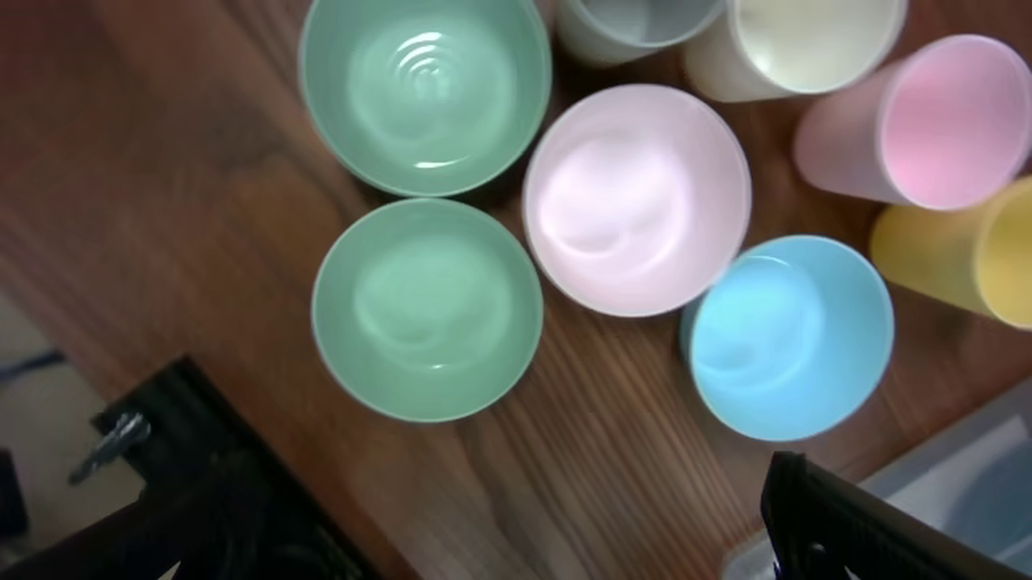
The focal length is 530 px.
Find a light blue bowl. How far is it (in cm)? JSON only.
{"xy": [786, 329], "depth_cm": 34.0}
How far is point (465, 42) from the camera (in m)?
0.296
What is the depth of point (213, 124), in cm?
29.3
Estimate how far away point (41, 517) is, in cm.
31.6
